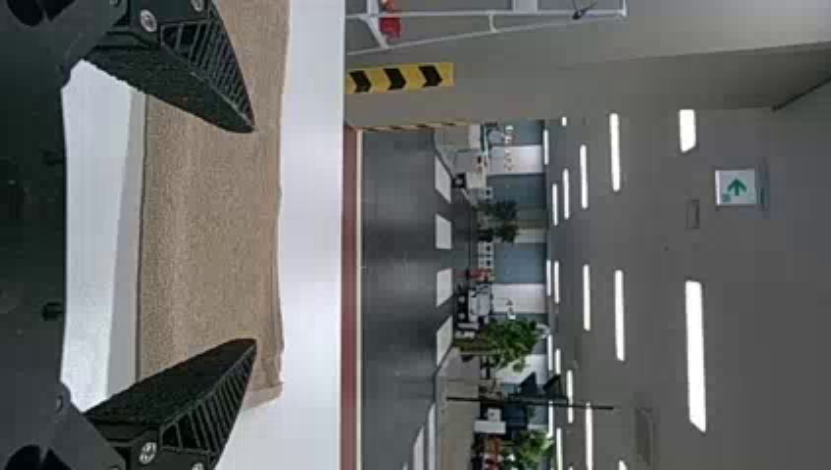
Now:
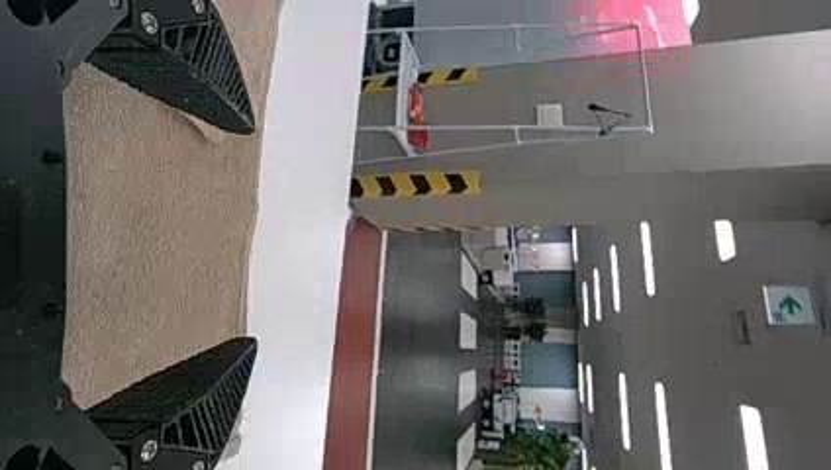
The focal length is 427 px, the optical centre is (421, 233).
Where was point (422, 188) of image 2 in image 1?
[397, 83]
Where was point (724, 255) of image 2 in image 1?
[685, 145]
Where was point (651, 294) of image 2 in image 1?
[616, 189]
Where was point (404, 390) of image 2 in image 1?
[385, 288]
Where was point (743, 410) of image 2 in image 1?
[688, 285]
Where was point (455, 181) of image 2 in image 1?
[429, 73]
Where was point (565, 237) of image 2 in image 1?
[537, 140]
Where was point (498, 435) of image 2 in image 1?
[473, 326]
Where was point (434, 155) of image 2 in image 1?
[407, 46]
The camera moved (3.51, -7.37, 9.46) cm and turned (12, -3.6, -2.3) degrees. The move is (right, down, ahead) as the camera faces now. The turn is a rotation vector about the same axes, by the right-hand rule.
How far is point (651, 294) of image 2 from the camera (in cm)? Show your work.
Match in image 1: (616, 189)
Lens distortion: small
With the camera's turn undone = (616, 189) rotated by (-12, 3.6, 2.3) degrees = (650, 288)
Parallax in y = 288 - 294 = -6 px, too small to triangulate
Depth: about 583.8 cm
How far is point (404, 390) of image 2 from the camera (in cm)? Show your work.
Match in image 1: (385, 288)
Lens distortion: small
With the camera's turn undone = (385, 288) rotated by (-12, 3.6, 2.3) degrees = (407, 381)
Parallax in y = 381 - 390 = -9 px, too small to triangulate
Depth: about 381.5 cm
